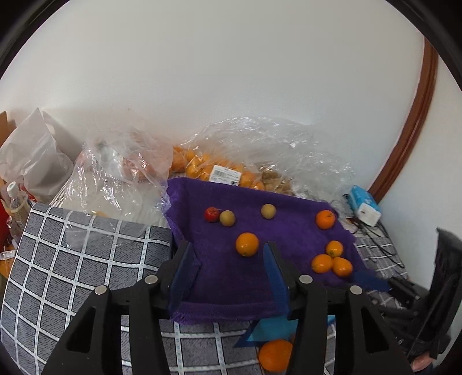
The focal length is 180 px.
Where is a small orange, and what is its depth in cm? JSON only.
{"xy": [247, 242], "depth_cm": 22.9}
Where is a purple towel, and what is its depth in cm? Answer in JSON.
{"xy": [230, 288], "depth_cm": 19.4}
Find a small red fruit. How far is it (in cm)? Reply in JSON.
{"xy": [212, 214], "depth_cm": 26.5}
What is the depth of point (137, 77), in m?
0.291
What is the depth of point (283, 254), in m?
0.258
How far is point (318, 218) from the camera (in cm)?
33.8
